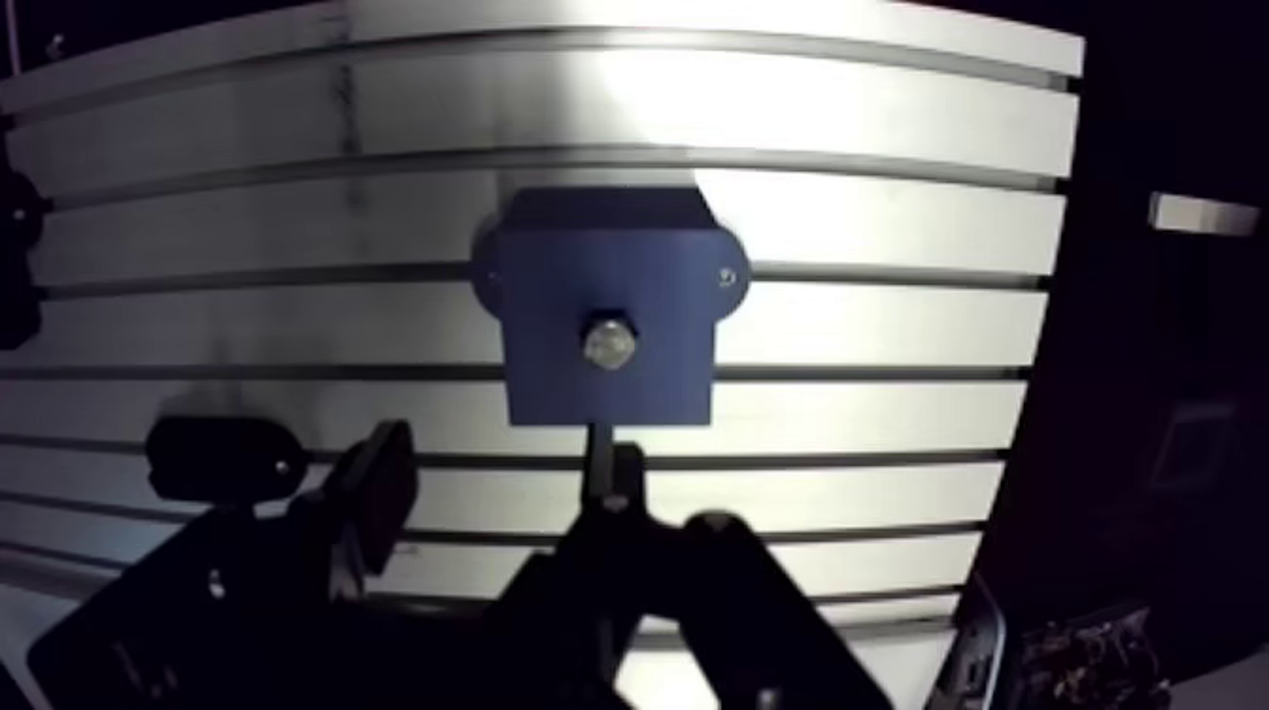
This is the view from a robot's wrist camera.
<question>How wide does the hand have to open to take the bolt at (610, 344), in millimeters?</question>
<answer>It's about 17 mm across.</answer>
<question>Give the depth of the bolt at (610, 344) relative to the camera. Measure in millimeters.</question>
<answer>Somewhere near 238 mm.</answer>
